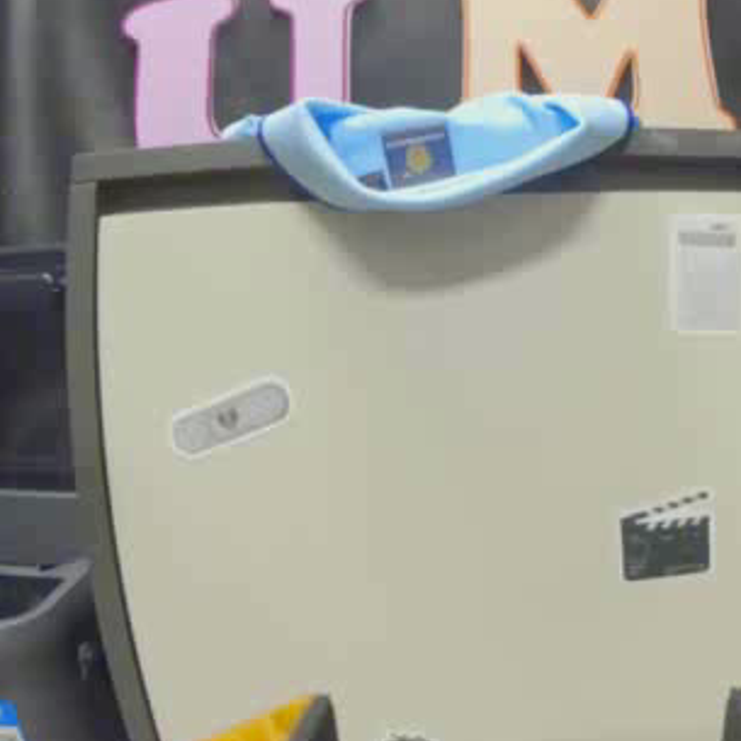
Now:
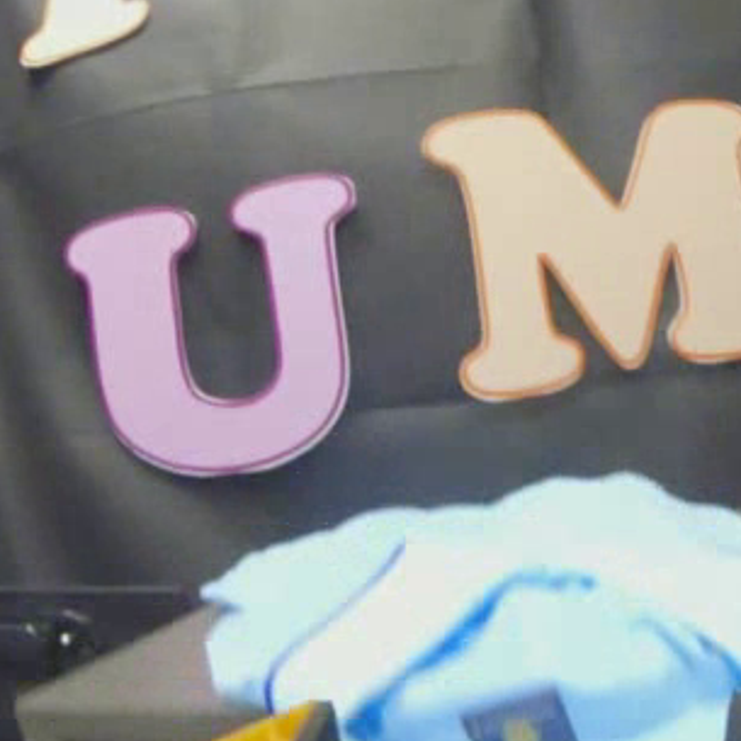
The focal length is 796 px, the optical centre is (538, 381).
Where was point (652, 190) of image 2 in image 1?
[621, 9]
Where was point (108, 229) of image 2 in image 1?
[162, 5]
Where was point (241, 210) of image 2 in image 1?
out of view
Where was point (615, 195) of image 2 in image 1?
[589, 9]
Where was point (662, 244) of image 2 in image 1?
[623, 49]
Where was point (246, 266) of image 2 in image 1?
[275, 35]
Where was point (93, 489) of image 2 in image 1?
hidden
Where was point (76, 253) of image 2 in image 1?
[132, 23]
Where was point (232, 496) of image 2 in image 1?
hidden
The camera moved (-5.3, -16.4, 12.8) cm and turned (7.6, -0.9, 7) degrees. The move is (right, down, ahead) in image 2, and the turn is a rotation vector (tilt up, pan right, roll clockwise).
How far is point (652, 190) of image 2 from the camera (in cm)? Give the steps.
Same point in image 1: (621, 9)
Lens distortion: too large to triangulate
Estimated depth ≈ 72.8 cm
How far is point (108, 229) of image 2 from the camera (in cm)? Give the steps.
Same point in image 1: (162, 5)
Lens distortion: too large to triangulate
Estimated depth ≈ 70.1 cm
